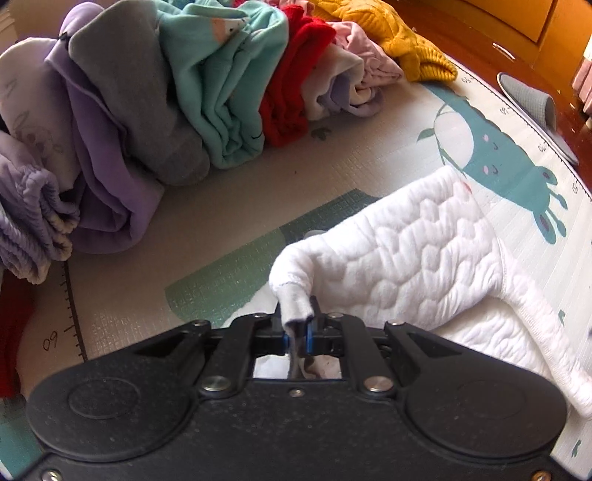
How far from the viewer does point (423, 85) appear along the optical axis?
1.170 ft

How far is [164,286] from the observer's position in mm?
208

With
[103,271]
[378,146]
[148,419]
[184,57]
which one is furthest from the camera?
[378,146]

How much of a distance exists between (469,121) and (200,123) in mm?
366

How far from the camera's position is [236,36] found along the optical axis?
148 millimetres

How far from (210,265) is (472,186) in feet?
0.948

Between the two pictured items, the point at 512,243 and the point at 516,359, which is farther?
the point at 512,243

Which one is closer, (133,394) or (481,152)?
(133,394)

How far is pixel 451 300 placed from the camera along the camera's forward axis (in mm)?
165

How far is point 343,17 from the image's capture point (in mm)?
320

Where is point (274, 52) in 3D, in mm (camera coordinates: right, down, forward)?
(-18, -138, 168)

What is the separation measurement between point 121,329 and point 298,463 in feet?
0.702

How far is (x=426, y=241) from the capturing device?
168mm

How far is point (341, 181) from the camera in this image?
0.260m

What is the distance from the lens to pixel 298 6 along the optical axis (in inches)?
6.44

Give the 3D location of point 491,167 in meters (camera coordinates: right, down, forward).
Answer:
(0.250, -0.096, 0.286)

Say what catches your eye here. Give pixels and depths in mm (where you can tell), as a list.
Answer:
- white quilted garment [426,259]: 166 mm
- grey slipper [533,107]
- patterned play mat [222,207]: 243 mm

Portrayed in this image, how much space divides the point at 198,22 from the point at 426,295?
0.230 m
